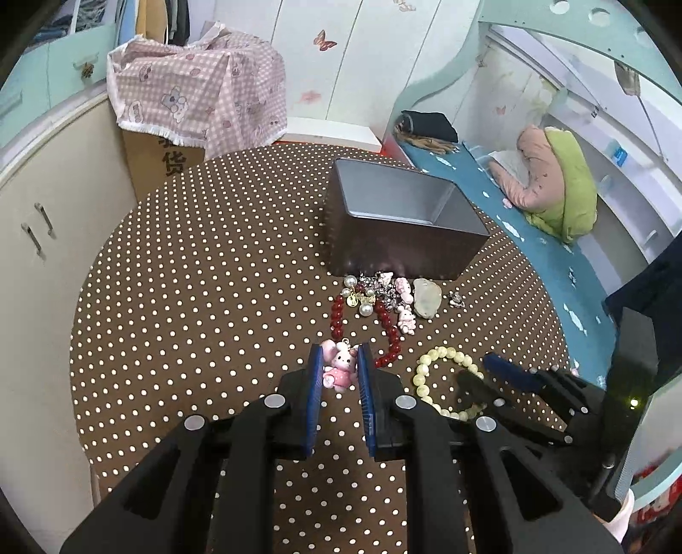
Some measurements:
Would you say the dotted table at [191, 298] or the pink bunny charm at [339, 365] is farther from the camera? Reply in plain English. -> The dotted table is the farther one.
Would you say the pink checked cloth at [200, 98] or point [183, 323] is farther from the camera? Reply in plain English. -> The pink checked cloth at [200, 98] is the farther one.
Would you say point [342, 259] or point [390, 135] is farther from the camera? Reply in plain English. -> Point [390, 135] is the farther one.
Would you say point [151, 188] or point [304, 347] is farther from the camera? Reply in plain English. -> Point [151, 188] is the farther one.
